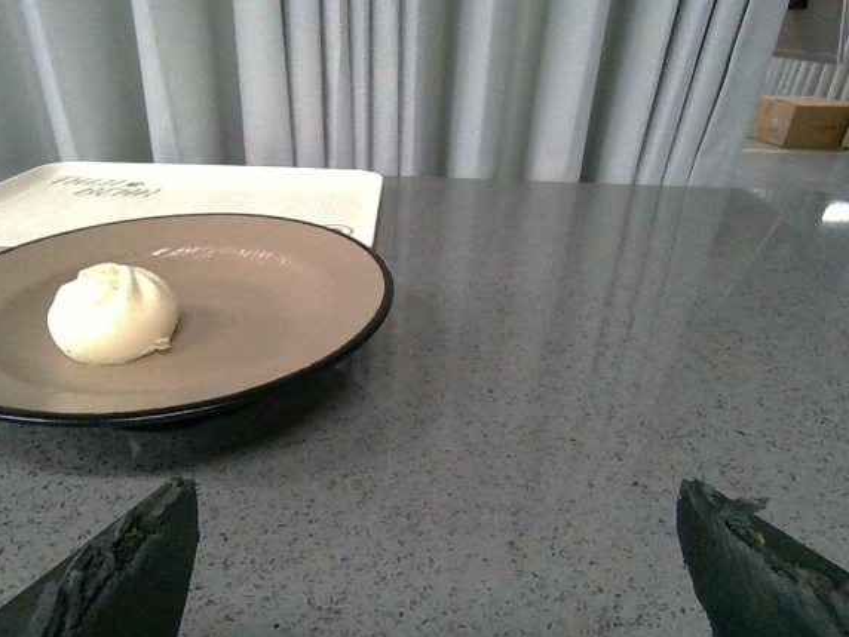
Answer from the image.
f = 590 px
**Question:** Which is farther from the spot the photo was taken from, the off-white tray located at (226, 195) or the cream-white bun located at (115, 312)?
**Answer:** the off-white tray

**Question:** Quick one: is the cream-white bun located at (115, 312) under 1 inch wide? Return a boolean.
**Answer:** false

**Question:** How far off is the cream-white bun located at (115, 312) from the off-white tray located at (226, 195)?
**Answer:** 15.0 inches

